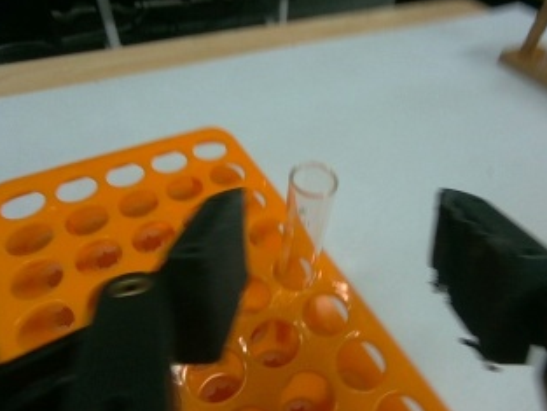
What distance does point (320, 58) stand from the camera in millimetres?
394

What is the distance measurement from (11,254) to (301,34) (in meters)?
0.423

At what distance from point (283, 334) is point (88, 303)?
0.075m

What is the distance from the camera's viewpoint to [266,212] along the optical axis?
18.2cm

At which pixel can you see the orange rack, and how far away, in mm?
(49, 249), 165 mm

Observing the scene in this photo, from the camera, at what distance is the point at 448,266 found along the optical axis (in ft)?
0.295

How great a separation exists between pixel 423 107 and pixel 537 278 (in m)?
0.307

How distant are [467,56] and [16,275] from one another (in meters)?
0.464

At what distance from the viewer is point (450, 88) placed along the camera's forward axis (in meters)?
0.369

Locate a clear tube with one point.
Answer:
[306,217]

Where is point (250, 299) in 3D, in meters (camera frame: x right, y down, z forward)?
(-0.009, 0.038, 0.153)

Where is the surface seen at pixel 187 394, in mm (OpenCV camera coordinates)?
(-27, 60, 124)

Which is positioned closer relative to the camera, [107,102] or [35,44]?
[107,102]

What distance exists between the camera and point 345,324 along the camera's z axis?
145 millimetres

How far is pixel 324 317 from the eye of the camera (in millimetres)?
148

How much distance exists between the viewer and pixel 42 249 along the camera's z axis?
0.540 feet

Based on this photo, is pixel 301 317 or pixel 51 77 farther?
pixel 51 77

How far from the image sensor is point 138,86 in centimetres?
34.0

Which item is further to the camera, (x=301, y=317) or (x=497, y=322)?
(x=301, y=317)
